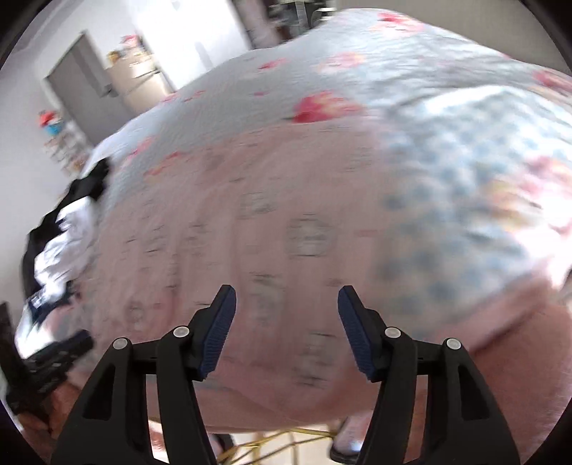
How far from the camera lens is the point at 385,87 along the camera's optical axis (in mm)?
303

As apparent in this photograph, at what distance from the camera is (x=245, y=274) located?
194 millimetres

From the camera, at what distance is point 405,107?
0.811 feet

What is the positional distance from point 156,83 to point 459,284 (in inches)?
91.46

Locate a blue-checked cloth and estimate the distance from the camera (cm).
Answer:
(458,200), 15.6 cm

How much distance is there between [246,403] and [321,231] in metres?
0.159

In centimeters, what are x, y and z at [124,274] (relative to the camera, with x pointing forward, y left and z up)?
(25.0, 22.8, -5.8)

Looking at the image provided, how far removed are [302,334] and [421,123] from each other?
27.9cm

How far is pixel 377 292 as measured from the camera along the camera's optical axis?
14.7cm

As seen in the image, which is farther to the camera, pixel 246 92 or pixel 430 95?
pixel 246 92

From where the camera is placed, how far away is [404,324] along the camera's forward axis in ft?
0.421

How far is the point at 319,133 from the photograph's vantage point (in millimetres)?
291

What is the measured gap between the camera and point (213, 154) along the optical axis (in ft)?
1.174

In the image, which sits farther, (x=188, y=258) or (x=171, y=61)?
(x=171, y=61)

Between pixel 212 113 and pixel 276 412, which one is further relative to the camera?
pixel 212 113

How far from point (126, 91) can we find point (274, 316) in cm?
241.3

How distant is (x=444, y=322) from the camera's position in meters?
0.117

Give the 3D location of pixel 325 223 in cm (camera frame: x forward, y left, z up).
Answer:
(19.3, -3.6, 0.9)
